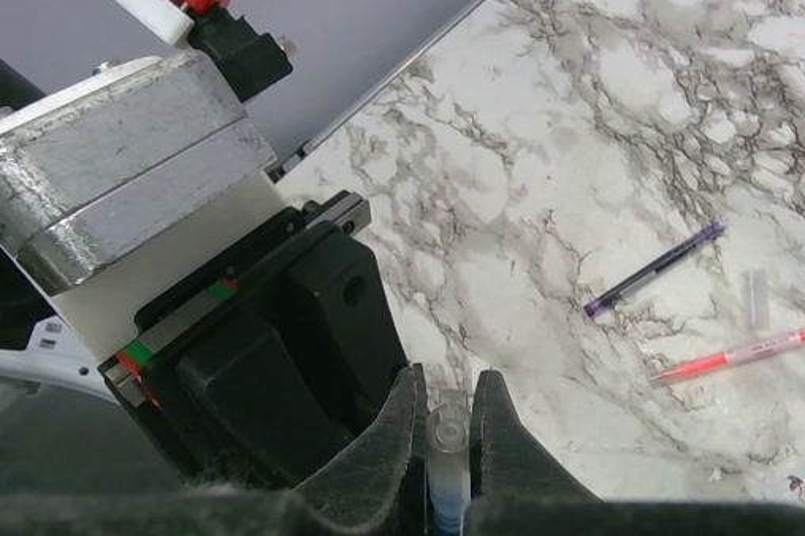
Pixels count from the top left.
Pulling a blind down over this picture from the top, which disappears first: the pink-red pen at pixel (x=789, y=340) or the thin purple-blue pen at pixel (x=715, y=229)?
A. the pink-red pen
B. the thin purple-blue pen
B
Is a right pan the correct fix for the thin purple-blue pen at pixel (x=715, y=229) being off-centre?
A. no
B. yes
B
